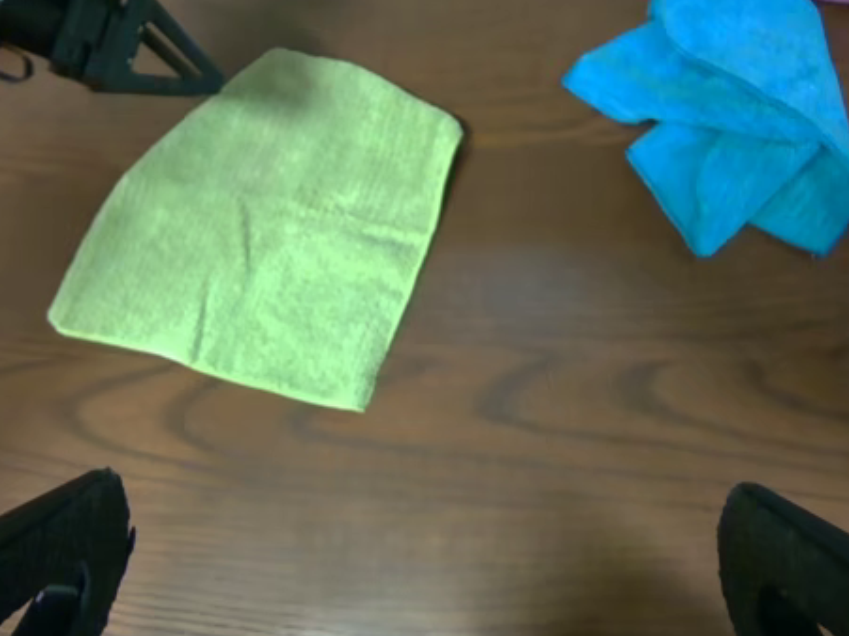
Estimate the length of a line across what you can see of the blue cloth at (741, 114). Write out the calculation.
True size ≈ 16.8 cm
Edge pixels: (650, 185), (827, 48)
Size in pixels = √((827 − 650)² + (185 − 48)²) = 224 px
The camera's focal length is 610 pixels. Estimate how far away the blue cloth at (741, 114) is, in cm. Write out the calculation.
Distance from the camera = focal length × true size ÷ size in pixels = 610 × 16.8 ÷ 224 = 45.8 cm
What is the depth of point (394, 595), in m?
0.379
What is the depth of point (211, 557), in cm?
40.8
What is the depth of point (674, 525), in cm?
36.6
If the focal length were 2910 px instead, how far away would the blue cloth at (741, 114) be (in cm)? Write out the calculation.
Distance from the camera = focal length × true size ÷ size in pixels = 2910 × 16.8 ÷ 224 = 218.2 cm
